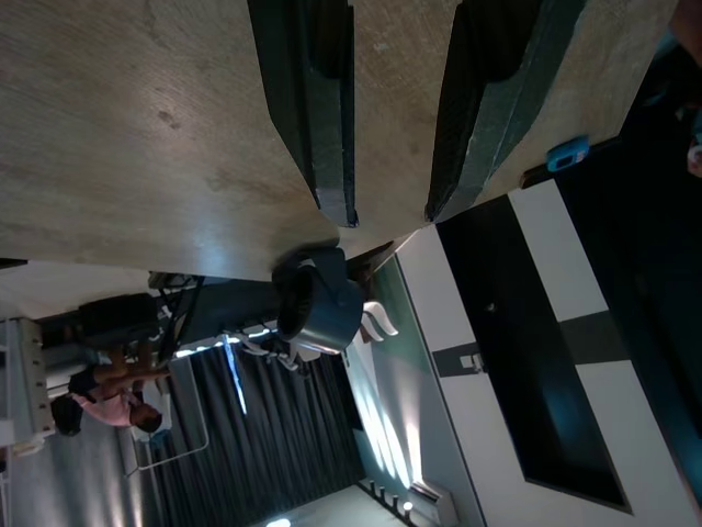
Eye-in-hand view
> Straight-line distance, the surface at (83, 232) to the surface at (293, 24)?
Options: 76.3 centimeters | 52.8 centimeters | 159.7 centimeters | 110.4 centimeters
52.8 centimeters
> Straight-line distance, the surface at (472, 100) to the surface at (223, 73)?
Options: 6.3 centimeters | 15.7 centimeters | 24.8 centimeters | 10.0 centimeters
24.8 centimeters
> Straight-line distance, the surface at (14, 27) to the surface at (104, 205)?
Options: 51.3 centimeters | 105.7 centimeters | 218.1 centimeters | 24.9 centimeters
24.9 centimeters
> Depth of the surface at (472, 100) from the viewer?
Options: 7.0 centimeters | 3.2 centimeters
7.0 centimeters
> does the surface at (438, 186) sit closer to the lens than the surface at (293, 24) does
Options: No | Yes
No
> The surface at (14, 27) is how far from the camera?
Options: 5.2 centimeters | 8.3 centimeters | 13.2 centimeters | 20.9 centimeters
20.9 centimeters
